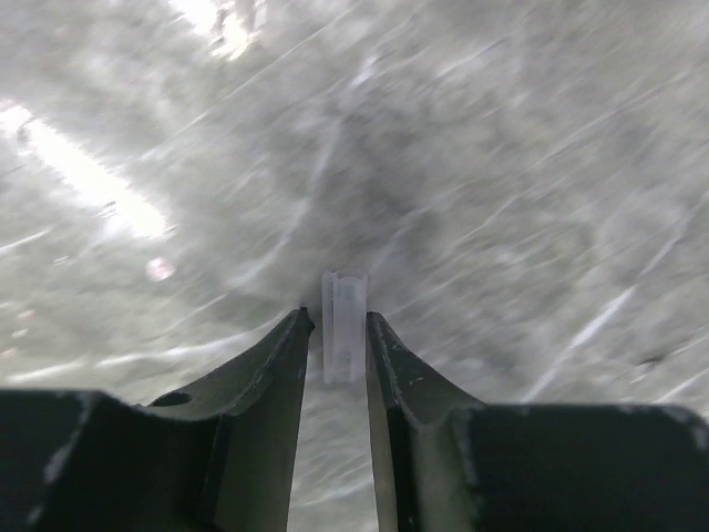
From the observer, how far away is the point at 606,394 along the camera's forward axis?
0.613 feet

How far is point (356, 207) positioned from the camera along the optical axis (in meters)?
0.140

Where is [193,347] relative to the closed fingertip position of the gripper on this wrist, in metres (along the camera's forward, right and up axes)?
(0.002, -0.050, -0.010)

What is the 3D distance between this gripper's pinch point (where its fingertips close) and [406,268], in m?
0.030

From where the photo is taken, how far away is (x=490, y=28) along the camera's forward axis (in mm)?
126

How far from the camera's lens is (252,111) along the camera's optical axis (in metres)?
0.125

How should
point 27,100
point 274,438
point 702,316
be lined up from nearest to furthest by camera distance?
point 274,438 < point 27,100 < point 702,316

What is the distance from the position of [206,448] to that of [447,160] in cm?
11.4

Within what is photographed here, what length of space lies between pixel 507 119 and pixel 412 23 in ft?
0.136

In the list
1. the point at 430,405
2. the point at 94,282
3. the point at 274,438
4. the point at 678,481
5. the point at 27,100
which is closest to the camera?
the point at 678,481

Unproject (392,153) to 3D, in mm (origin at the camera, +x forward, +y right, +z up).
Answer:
(136, 12, 36)

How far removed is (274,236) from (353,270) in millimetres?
29

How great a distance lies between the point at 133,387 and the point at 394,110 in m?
0.130

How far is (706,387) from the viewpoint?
19.4 centimetres

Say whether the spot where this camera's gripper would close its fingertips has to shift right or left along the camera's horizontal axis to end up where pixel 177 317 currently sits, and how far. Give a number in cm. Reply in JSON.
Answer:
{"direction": "left", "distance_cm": 5.3}

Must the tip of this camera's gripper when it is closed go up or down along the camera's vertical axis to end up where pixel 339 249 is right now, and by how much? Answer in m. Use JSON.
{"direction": "up", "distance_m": 0.024}

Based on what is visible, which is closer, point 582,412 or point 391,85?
point 582,412

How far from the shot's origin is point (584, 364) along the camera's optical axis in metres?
0.179

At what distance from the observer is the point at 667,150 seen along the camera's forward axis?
0.485 feet

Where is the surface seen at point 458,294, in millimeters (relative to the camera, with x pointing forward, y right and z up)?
(158, 38, -9)

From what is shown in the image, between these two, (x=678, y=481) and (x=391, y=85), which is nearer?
(x=678, y=481)

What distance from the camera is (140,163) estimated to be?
12.6 cm

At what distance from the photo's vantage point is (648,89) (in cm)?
13.9

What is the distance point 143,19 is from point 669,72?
0.522 feet

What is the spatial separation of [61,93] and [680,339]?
0.240 m

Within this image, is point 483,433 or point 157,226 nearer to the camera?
point 483,433

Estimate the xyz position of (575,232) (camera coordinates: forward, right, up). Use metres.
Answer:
(0.155, 0.080, 0.013)
